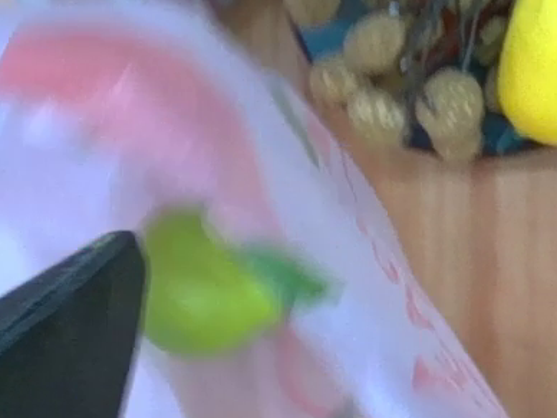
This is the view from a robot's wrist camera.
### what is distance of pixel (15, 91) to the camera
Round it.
18 centimetres

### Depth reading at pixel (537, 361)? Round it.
41 centimetres

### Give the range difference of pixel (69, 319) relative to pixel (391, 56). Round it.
-23 centimetres

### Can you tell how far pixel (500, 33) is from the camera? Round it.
37 centimetres

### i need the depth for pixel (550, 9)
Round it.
32 centimetres

